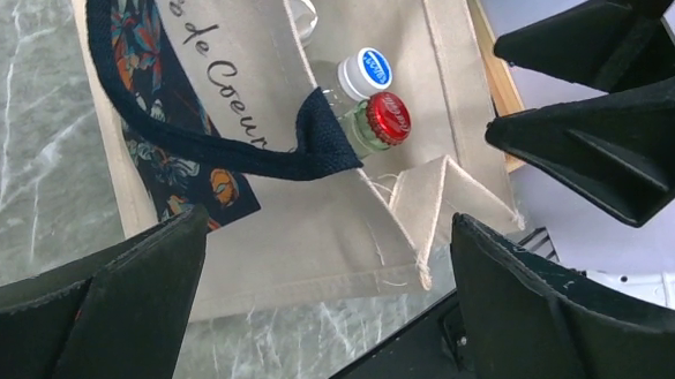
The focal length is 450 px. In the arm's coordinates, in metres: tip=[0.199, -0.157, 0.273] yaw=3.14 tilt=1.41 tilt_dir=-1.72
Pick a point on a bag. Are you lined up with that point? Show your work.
Bag: at (313, 233)
Spot straight below the gripper: (98, 310)
Offset right in the image ≈ 0.045 m
Offset up in the image ≈ 0.022 m
Image right, in the arm's axes = (cos(yaw), sin(yaw)) = (cos(3.14), sin(3.14)) = (-1.000, 0.002)
Image up, in the arm's axes = (-sin(yaw), cos(yaw)) = (-0.002, -1.000)
Move = offset right × image right + offset up × image up = 0.045 × (-1.000, 0.002) + 0.022 × (-0.002, -1.000) = (-0.045, -0.022) m
Target = tip + move = (0.199, -0.157) + (-0.045, -0.022) = (0.154, -0.179) m
Distance to move = √((-0.045)² + (-0.022)²) = 0.050 m
Lined up (within 0.02 m)? 0.050 ≥ 0.02, so no
